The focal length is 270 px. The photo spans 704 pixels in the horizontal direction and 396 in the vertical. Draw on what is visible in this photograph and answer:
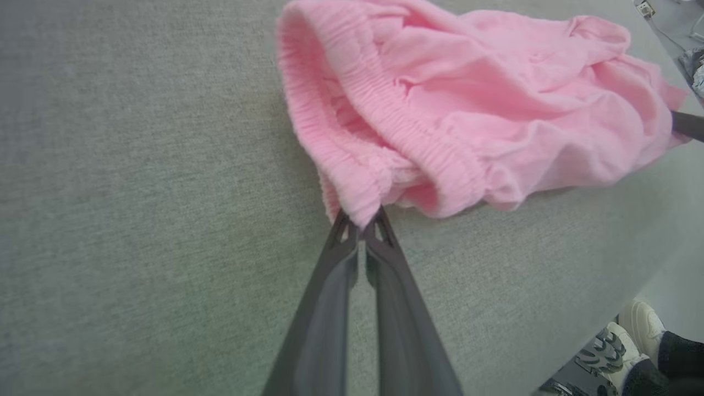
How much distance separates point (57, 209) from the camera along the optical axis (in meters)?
0.098

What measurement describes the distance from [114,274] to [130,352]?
2.9 centimetres

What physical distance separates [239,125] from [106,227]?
2.65 inches

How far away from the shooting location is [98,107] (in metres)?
0.112

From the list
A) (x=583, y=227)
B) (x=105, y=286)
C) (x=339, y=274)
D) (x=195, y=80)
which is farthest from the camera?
(x=583, y=227)

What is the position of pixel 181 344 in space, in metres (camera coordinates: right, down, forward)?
(-0.065, 0.061, 0.101)

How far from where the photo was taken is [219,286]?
0.359 ft

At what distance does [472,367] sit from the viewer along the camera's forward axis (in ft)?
0.452

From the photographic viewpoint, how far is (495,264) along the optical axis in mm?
157

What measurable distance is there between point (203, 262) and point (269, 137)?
0.063m

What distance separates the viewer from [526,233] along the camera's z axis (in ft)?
0.557

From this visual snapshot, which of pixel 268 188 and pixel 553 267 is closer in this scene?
pixel 268 188

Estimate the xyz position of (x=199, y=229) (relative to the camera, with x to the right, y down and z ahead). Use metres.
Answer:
(-0.063, 0.017, 0.112)

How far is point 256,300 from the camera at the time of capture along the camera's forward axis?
0.370 feet

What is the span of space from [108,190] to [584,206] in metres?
0.288

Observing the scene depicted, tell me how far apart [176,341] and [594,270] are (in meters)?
0.255

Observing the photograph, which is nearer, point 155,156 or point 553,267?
point 155,156

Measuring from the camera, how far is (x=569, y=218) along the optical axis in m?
0.187

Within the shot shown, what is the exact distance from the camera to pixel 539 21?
220mm

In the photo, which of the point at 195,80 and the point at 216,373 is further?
the point at 195,80

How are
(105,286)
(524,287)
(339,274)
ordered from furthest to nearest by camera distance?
(524,287)
(105,286)
(339,274)

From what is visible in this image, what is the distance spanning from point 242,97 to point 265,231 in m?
0.067

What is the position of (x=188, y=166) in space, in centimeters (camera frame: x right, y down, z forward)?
(-7.1, -0.9, 11.6)
